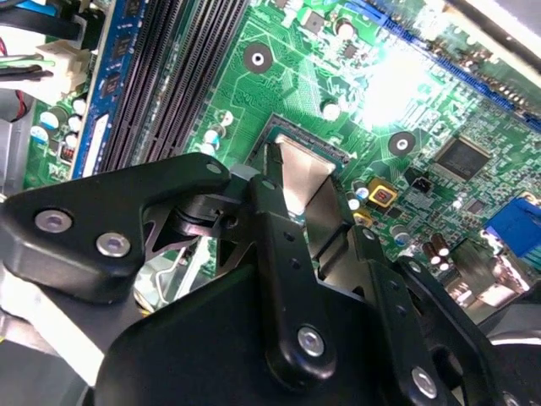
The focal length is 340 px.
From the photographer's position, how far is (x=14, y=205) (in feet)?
0.212

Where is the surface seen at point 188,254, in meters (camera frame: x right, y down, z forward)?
(-0.044, 0.029, 0.181)

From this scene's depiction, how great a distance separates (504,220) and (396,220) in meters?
0.052

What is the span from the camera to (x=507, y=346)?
14.2cm

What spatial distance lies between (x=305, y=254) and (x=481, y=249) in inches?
5.43

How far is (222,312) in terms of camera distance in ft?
0.224

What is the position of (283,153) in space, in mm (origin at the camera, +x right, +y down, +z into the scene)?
(6, -22, 153)

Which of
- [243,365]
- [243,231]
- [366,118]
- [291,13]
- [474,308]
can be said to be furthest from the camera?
[474,308]

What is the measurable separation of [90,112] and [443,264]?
18.0 cm

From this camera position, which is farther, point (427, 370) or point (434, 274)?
point (434, 274)

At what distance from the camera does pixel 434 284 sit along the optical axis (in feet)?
0.387

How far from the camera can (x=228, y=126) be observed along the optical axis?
6.07 inches

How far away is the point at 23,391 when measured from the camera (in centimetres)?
20.5

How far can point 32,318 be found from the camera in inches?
2.59

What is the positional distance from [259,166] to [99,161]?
0.246ft

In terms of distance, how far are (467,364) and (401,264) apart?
3.9cm

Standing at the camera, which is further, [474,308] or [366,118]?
[474,308]

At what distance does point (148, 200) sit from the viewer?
0.084m

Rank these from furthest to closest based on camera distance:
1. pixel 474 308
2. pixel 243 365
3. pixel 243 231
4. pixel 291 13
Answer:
pixel 474 308
pixel 291 13
pixel 243 231
pixel 243 365

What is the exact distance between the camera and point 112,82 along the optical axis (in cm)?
12.5

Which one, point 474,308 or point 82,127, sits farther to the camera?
point 474,308

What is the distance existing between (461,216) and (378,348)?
12.6cm

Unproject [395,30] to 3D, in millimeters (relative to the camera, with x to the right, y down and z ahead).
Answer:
(45, -62, 120)
